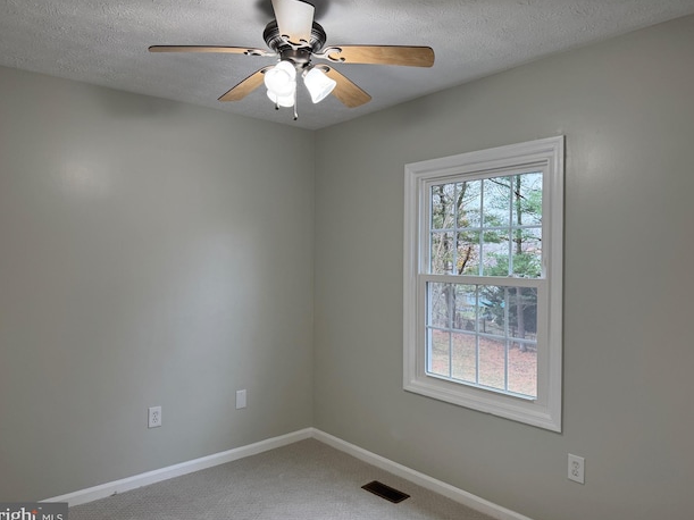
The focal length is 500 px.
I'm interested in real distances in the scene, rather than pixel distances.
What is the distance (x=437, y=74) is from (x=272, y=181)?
4.93ft

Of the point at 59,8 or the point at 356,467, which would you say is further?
the point at 356,467

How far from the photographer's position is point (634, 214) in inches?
86.9

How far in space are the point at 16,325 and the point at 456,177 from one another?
2.59 m

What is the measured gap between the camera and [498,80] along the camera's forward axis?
2723 millimetres

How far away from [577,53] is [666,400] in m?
1.63

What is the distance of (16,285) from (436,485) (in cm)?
264

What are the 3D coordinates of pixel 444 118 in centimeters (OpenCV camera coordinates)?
(59, -85, 300)

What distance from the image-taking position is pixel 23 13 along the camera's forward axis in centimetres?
203

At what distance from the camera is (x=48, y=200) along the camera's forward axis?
9.00 feet

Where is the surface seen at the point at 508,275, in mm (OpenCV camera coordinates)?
(887, 84, 2734)

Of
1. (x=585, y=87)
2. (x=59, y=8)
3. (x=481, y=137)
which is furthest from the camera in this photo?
(x=481, y=137)

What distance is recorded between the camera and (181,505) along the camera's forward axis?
2.82m

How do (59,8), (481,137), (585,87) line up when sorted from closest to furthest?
(59,8), (585,87), (481,137)

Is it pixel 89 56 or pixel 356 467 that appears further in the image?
pixel 356 467

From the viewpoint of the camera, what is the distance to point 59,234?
109 inches

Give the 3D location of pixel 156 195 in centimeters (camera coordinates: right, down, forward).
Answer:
(-121, -41, 314)

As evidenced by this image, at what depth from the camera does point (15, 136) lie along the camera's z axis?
2644 mm

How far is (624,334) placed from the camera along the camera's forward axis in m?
2.24

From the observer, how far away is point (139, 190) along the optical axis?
307 centimetres

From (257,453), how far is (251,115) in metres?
2.43

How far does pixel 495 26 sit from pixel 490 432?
2059 millimetres
